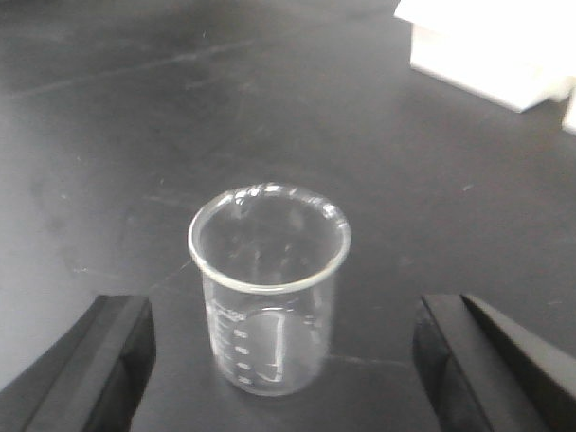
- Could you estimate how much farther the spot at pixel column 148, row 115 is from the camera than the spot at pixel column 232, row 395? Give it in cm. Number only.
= 19.1
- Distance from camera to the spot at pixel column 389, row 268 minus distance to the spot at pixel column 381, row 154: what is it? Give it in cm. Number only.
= -9.1
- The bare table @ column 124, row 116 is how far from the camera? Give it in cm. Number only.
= 39.1
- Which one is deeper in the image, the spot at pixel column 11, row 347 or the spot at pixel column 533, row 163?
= spot at pixel column 533, row 163
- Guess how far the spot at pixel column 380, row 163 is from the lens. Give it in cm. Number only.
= 34.0
